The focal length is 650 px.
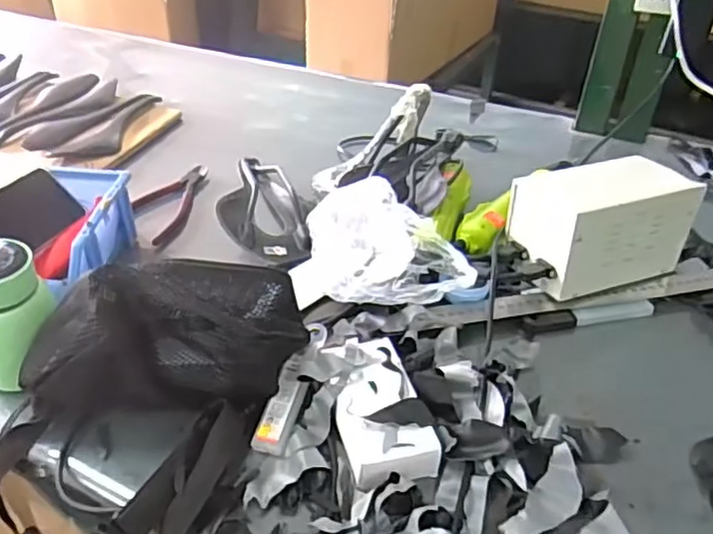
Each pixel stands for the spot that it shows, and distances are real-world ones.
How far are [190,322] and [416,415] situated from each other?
191mm

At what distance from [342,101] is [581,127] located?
378mm

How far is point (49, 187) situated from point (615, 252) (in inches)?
23.46

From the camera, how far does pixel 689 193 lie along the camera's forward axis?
643 mm

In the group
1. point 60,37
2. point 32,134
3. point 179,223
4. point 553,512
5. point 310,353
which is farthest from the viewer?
point 60,37

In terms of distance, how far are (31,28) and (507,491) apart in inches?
50.30

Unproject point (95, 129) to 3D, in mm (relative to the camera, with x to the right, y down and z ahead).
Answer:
(-379, -200, 907)

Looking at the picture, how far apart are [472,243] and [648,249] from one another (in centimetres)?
16.8

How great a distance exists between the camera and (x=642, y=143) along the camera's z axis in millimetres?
942

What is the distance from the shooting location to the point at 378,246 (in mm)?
601

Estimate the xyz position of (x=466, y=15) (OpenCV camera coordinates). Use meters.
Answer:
(0.392, -0.909, 2.399)

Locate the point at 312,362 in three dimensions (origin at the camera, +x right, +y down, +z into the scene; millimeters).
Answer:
(-38, 80, 539)

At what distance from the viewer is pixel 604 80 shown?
0.92 metres

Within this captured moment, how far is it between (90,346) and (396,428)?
23.6cm

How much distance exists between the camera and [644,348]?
69.1 centimetres

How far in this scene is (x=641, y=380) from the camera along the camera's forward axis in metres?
0.69

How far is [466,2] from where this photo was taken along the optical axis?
7.742 ft

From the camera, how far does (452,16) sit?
2307 millimetres

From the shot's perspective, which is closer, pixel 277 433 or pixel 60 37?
pixel 277 433

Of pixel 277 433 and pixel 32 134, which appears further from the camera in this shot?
pixel 32 134

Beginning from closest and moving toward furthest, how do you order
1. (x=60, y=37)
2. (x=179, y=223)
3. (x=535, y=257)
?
(x=535, y=257), (x=179, y=223), (x=60, y=37)

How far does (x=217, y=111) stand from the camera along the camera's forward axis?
1030mm
